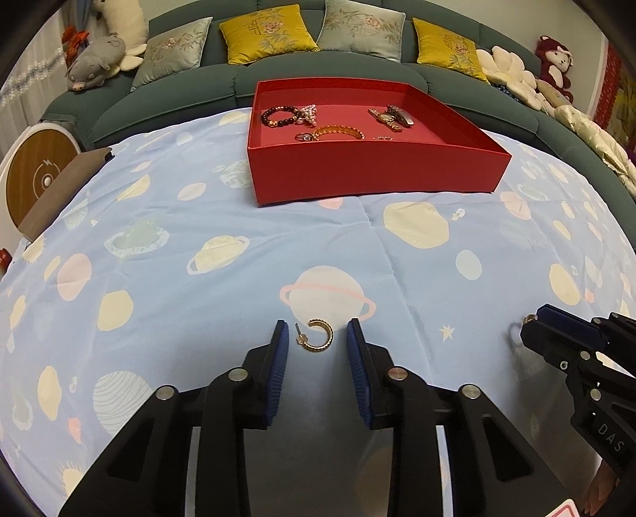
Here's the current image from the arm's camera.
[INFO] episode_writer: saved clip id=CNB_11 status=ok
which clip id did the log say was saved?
CNB_11
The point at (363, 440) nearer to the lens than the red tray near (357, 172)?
yes
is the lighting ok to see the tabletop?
Yes, the tabletop is lit well enough to see clearly, with some soft shadow near the gripper.
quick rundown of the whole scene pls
A gripper with blue-padded jaws is over a table covered in a light blue, planet-patterned cloth, with a small gold hoop between the jaws. An open red box holding a few pieces of jewelry sits further back, and part of another gripper shows at the right. Behind the table is a curved green sofa with cushions and stuffed toys.
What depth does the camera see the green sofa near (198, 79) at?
roughly 63.7 centimeters
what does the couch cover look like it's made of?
It looks like smooth leather or a leather-like material.
